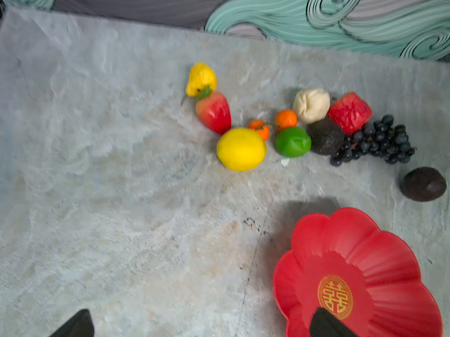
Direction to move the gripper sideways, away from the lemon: left.
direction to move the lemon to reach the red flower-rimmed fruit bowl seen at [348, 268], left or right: right
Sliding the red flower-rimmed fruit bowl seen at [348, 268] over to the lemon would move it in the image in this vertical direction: up.
